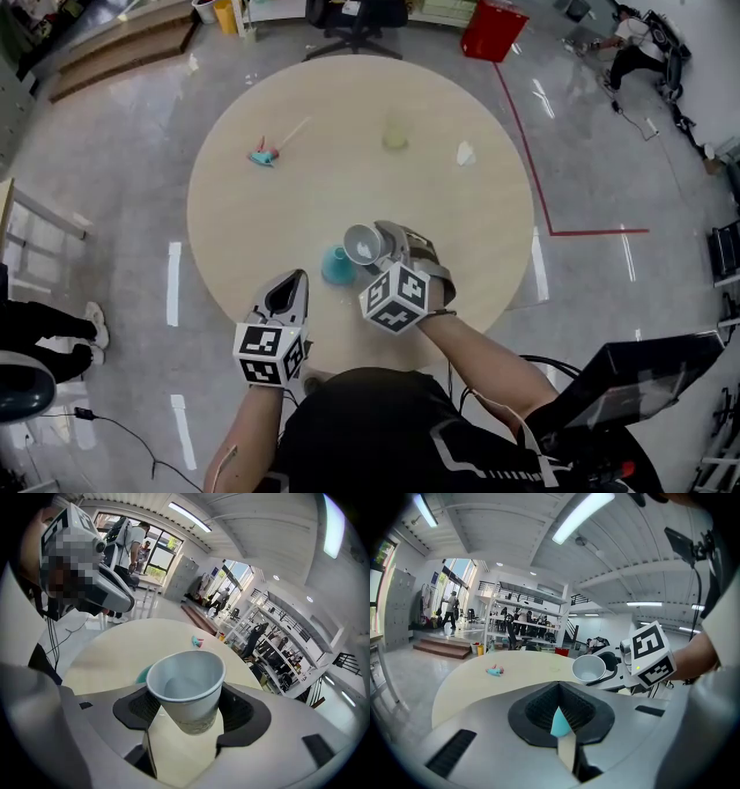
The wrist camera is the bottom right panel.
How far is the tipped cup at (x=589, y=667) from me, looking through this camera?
0.211 metres
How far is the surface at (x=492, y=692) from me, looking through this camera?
0.249 metres
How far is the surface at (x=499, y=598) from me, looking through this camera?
1.577 metres
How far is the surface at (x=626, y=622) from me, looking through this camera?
3.909 metres
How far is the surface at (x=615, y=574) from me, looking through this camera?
1.632 metres
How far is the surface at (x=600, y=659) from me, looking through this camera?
0.192 metres
